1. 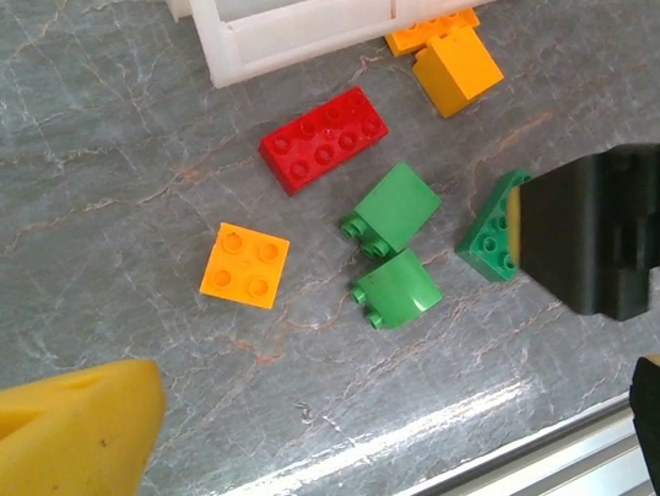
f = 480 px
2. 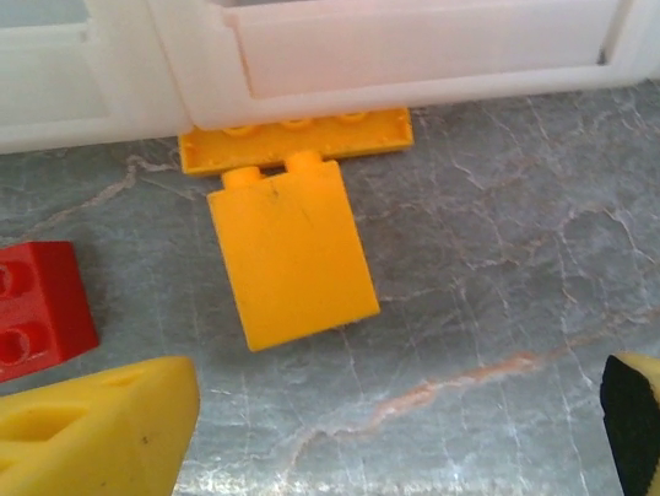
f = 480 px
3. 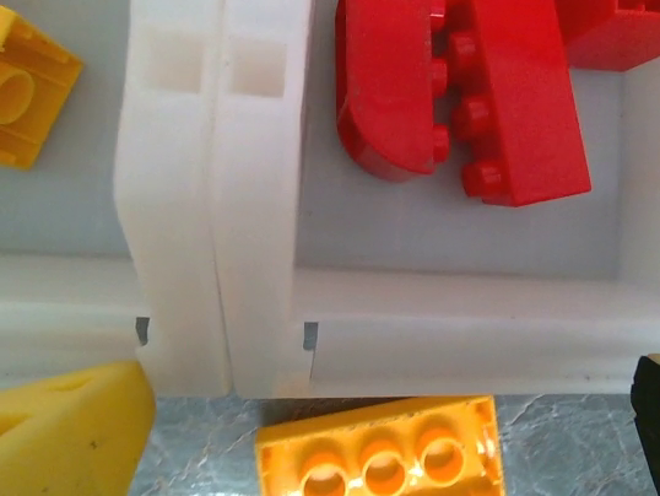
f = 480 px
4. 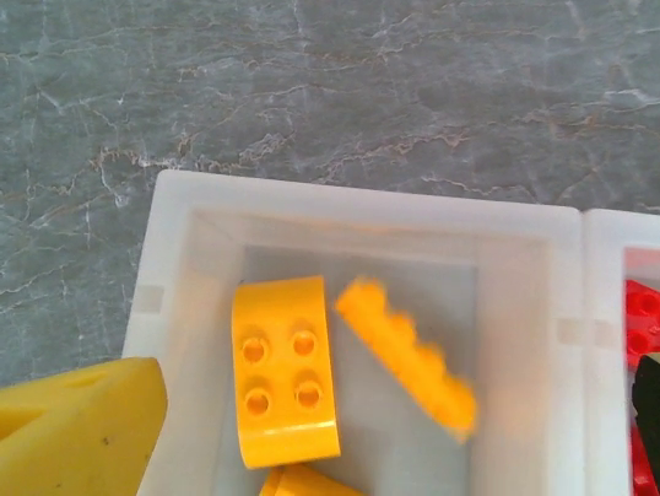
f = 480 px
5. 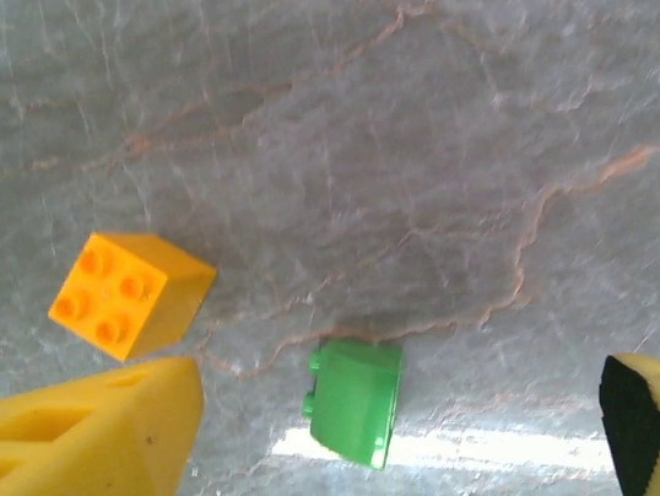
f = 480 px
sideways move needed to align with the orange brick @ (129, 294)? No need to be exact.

left 86 millimeters

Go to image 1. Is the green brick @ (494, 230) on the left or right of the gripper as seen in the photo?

right

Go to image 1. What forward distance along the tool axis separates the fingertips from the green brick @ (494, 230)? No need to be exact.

176 millimeters

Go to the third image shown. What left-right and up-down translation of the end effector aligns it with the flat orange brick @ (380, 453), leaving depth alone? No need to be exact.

left 3 millimeters / down 38 millimeters

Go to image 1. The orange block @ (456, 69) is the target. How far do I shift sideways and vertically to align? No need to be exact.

right 36 millimeters / up 20 millimeters

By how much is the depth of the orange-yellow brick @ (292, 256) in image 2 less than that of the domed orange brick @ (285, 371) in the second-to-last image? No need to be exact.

42 millimeters

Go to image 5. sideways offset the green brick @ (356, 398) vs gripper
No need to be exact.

left 12 millimeters

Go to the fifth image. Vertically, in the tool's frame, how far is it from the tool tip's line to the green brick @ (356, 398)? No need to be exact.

down 54 millimeters

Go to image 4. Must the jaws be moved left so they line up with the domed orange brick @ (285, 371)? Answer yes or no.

yes

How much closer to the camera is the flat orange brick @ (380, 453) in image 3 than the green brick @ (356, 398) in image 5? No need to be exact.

35 millimeters

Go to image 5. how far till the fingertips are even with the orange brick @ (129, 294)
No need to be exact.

57 millimeters

